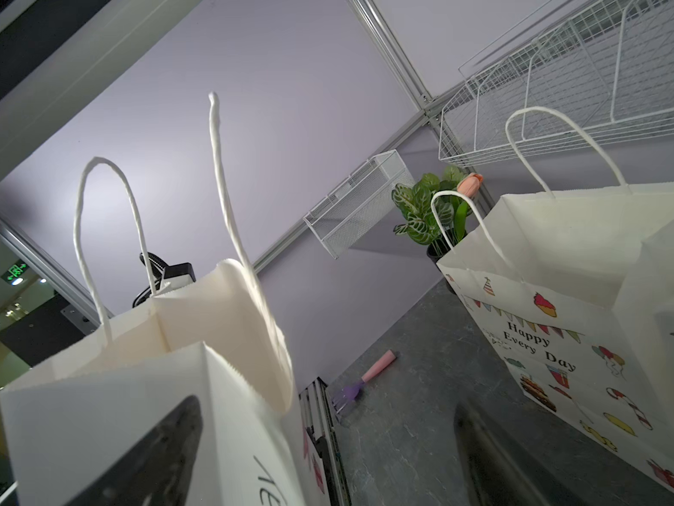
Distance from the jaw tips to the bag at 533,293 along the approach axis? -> 168 millimetres from the fingertips.
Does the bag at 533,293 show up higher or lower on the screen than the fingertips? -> In the photo, the bag at 533,293 appears higher than the fingertips.
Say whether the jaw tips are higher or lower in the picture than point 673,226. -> In the picture, the jaw tips appear lower than point 673,226.
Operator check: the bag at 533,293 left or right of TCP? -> Going by the photo, right.
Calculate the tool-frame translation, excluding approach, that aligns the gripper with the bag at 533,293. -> It's 197 millimetres right and 70 millimetres down.
